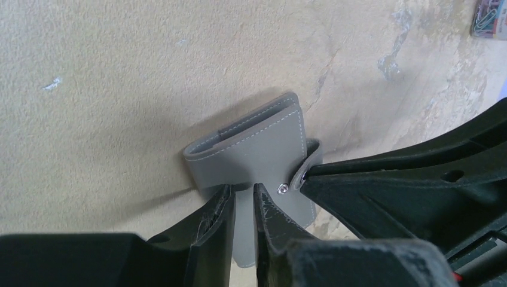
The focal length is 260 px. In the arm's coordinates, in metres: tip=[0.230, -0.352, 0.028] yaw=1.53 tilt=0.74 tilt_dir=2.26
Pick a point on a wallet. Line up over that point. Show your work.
Wallet: pixel (259, 150)
Where the gripper would land: (241, 187)
Offset right in the picture ≈ 0.011 m
Offset up in the picture ≈ 0.021 m
Picture right, in the arm's axes = (cos(yaw), sin(yaw)) = (cos(1.53), sin(1.53)) = (0.041, 0.999)
Picture up, in the arm's axes = (-sin(yaw), cos(yaw)) = (-0.999, 0.041)
Move = offset right * picture right + offset up * picture up = 0.011 * (0.041, 0.999) + 0.021 * (-0.999, 0.041) = (-0.021, 0.012) m
Goal = tip + move = (0.230, -0.352) + (-0.021, 0.012) = (0.209, -0.340) m
Distance to move = sqrt((-0.021)^2 + 0.012^2) = 0.024 m
Lined up to begin with (within 0.02 m)? 0.024 >= 0.02, so no
